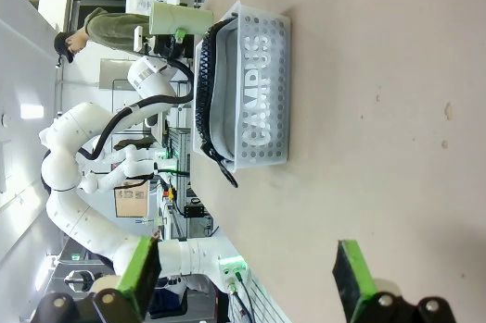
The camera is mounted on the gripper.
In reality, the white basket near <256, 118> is 83 millimeters wide.
